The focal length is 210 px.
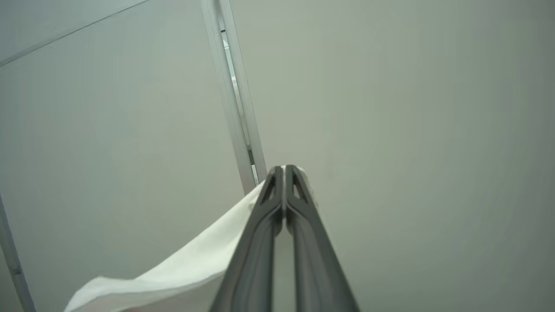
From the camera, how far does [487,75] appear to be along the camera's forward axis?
41.0 centimetres

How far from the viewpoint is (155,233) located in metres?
0.600

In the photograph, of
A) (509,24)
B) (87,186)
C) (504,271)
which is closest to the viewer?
(509,24)

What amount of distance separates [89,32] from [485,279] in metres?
1.205

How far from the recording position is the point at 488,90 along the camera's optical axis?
41.5cm

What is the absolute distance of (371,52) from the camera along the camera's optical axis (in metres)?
0.459

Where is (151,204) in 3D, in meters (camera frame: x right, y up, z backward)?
(-0.354, -0.142, -0.594)

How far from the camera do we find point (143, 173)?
1.925 feet

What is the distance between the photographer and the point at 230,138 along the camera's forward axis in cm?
54.9

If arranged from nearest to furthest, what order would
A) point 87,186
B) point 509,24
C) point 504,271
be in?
point 509,24
point 504,271
point 87,186

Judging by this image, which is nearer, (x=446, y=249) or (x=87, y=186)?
(x=446, y=249)

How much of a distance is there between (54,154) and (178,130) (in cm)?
41.2

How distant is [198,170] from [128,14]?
449 millimetres

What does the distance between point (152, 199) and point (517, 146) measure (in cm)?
88.7

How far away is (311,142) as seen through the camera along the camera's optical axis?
1.678 feet

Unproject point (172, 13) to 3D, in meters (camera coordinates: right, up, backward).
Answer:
(-0.265, 0.355, -0.527)

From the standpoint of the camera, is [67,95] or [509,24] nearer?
[509,24]

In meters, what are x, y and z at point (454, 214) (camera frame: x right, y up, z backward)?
(0.412, -0.141, -0.484)

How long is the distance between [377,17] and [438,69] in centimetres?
16.6

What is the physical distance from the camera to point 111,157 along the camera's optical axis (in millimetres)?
591

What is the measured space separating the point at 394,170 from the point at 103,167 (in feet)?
2.545

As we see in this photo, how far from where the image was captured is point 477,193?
0.470 m
